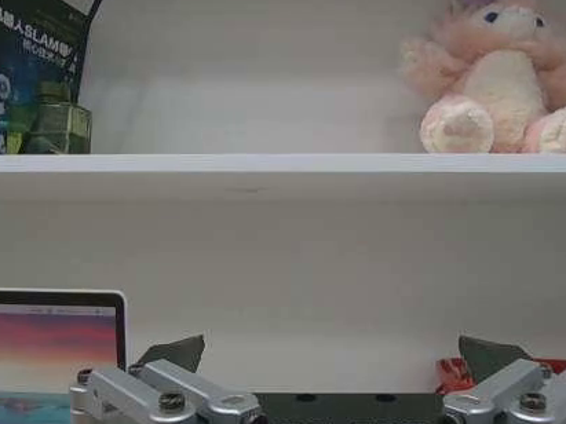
1. What's the range from the camera to pixel (422, 227)? Round it.
74 centimetres
2. dist pixel (422, 227) to pixel (149, 113)? Round it.
43 centimetres
3. Roughly how far is pixel (201, 299) from pixel (514, 236) in the actual scene? Round it.
44 centimetres
4. Tell me the distance from the viewpoint to pixel (514, 236). Round it.
72 centimetres
